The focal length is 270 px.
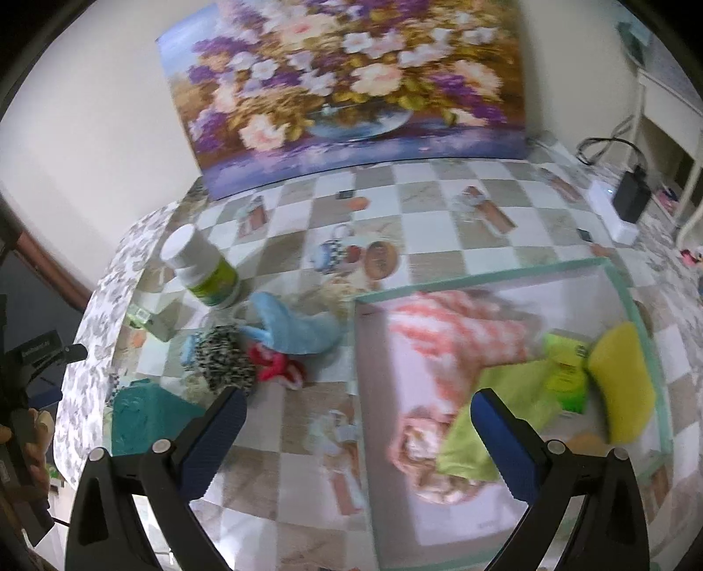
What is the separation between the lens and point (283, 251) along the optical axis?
32.9 cm

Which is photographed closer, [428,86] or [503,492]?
[503,492]

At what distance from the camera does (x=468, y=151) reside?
361 mm

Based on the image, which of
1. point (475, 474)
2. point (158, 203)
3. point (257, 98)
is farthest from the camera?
point (158, 203)

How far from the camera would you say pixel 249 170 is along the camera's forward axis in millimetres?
410

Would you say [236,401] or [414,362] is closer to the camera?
[236,401]

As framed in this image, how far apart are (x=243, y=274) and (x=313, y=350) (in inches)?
6.89

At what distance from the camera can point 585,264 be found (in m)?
0.207

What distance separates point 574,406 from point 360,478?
7.13 inches

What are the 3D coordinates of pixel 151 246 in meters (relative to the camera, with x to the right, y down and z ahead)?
(-0.434, -0.134, 0.441)

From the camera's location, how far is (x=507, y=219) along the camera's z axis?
0.926ft

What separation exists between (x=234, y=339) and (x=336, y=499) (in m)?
0.185

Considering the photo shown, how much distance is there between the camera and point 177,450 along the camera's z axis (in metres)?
0.061

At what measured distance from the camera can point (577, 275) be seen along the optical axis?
22.0 centimetres

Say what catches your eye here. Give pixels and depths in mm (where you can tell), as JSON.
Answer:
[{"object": "lime cloth", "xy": [521, 392], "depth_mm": 158}, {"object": "yellow sponge", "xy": [622, 378]}, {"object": "pink-and-white cloth", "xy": [453, 325], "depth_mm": 163}, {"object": "flower painting", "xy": [347, 88], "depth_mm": 305}, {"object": "teal pouch", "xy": [145, 417], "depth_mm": 150}, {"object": "blue face mask", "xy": [295, 327], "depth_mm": 219}]

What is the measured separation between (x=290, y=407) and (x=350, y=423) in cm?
5.7

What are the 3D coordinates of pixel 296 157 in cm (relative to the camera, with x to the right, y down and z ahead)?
(-10.1, -25.6, 39.4)

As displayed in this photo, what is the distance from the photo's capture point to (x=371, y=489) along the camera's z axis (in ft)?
0.540
